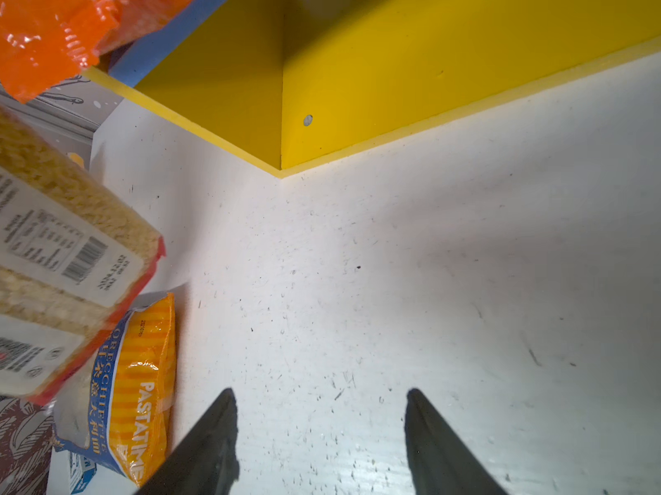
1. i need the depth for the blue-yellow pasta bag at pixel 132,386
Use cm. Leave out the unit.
28.2
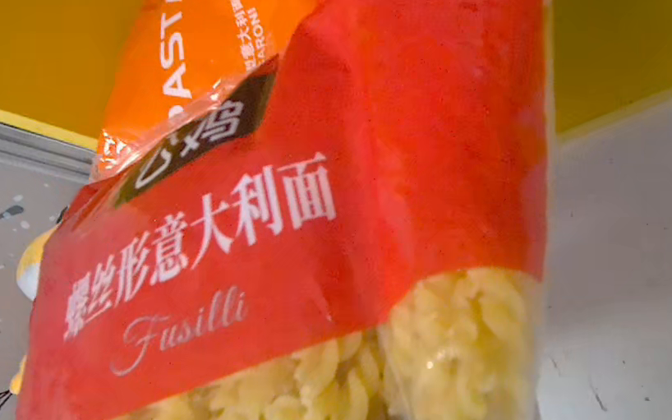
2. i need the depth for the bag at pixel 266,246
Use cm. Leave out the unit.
12.2
